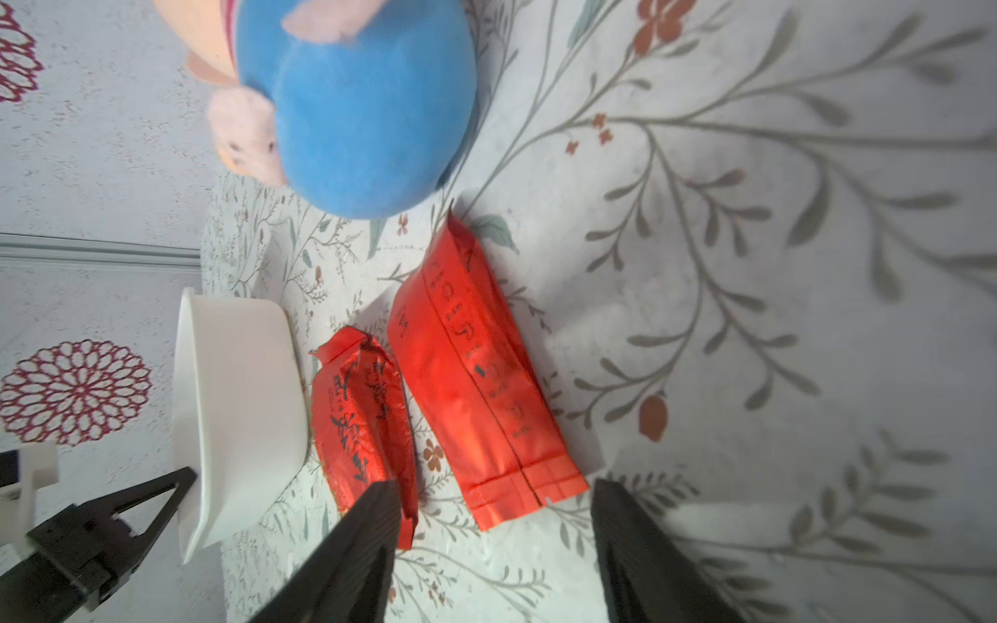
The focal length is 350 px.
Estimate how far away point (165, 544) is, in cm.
59.3
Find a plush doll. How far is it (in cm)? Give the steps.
Location: (344, 115)
Opposite edges: (209, 109), (471, 109)
Span in the image = 471 - 209 = 262 px
Actual span ~ 7.8 cm
Distance = focal length * actual span / span in the image = 350 * 7.8 / 262 = 10.4 cm
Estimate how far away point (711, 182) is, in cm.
8.0
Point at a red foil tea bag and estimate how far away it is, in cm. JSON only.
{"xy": [458, 347], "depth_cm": 12.2}
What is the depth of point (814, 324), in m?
0.068
